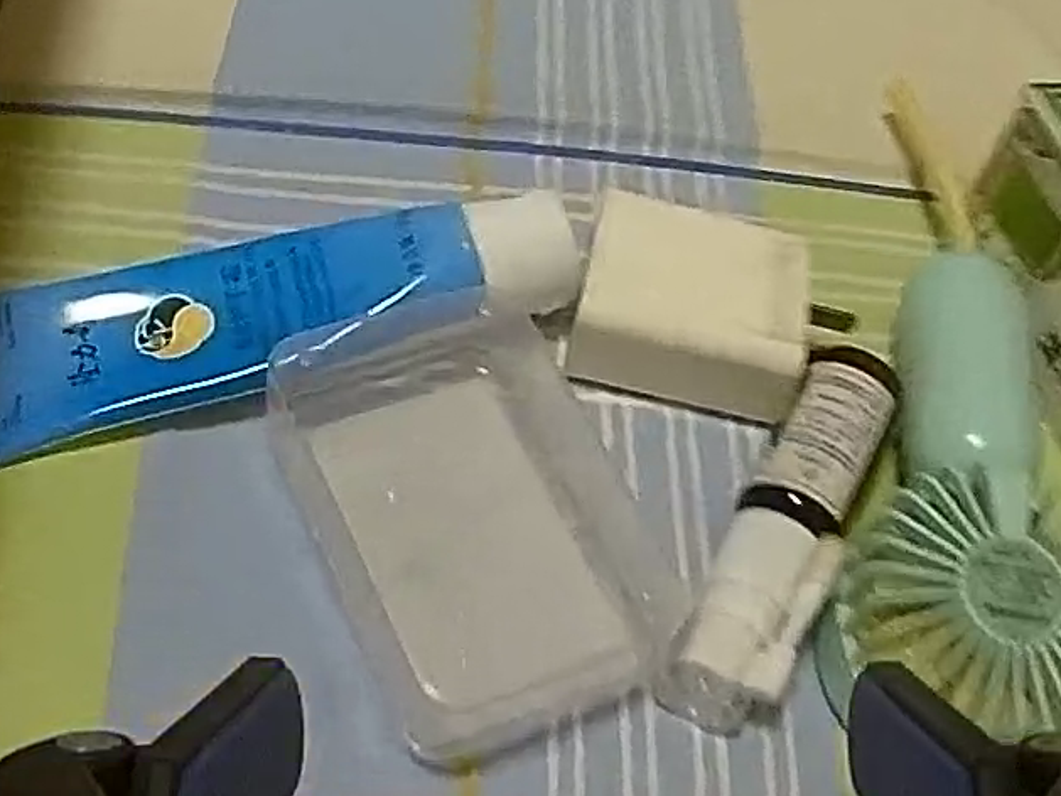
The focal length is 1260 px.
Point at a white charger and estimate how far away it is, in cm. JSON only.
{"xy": [690, 306], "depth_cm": 27.3}
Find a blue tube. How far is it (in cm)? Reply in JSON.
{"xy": [257, 336], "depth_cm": 26.5}
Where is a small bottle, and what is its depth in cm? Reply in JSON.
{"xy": [788, 530], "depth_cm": 25.0}
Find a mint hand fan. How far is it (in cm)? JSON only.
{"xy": [990, 521], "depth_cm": 24.6}
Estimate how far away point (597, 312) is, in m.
0.27
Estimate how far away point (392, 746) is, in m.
0.23
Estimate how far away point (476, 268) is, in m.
0.27
